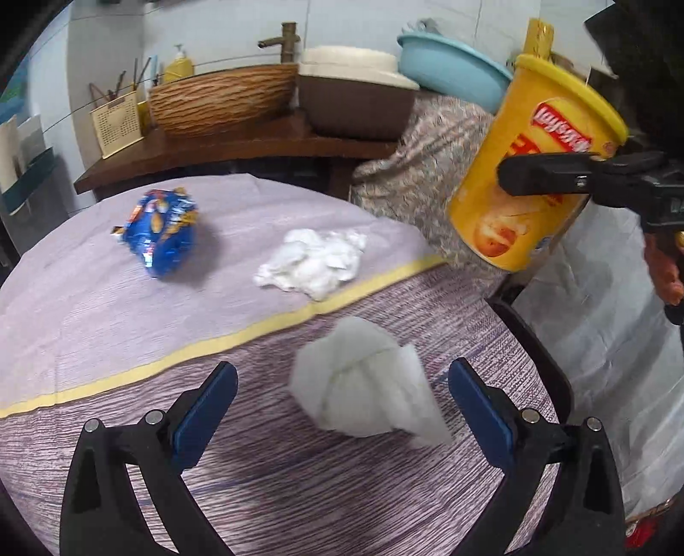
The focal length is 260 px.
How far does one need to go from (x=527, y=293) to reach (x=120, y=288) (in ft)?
2.892

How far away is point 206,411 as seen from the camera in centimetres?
7.7

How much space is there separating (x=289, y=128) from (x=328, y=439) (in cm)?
54.5

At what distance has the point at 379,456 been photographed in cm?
13.2

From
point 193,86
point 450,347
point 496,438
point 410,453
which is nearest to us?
point 496,438

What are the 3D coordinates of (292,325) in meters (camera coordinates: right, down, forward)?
(-0.036, 0.028, 0.183)

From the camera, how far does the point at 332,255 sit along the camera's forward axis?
19.6cm

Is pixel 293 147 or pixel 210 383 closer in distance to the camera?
pixel 210 383

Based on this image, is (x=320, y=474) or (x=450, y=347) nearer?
(x=320, y=474)

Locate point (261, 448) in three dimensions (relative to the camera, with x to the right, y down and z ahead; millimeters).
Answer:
(-47, 94, 126)

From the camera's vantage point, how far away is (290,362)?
0.165 metres

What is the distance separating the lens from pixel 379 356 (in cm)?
17.6

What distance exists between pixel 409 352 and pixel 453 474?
93 millimetres

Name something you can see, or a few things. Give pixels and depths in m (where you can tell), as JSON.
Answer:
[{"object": "woven basin", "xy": [222, 102], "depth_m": 0.381}, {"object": "white sheet", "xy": [599, 342]}, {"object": "purple tablecloth", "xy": [128, 334], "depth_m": 0.153}, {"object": "crumpled white tissue", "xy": [364, 389], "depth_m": 0.159}, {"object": "blue snack bag", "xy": [162, 231]}, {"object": "wooden counter", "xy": [240, 145], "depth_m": 0.419}]

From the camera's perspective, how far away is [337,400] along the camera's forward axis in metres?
0.153

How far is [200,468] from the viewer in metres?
0.110

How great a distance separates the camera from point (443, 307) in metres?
0.211

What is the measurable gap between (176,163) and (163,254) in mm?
417
